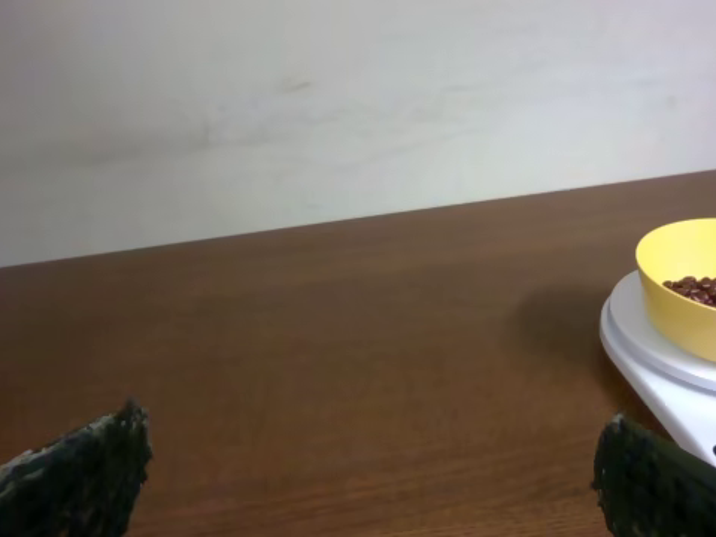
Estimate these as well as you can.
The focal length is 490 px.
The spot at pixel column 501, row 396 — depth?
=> Approximately 12.9 in.
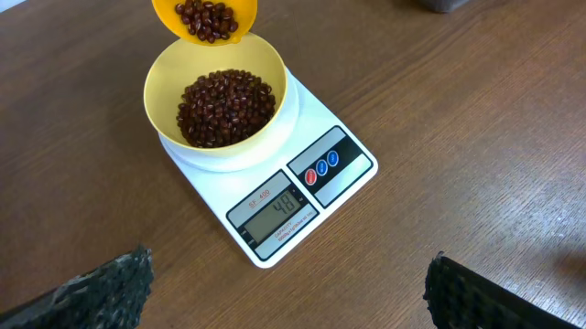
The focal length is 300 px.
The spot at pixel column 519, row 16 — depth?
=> Approximately 14.9 in.
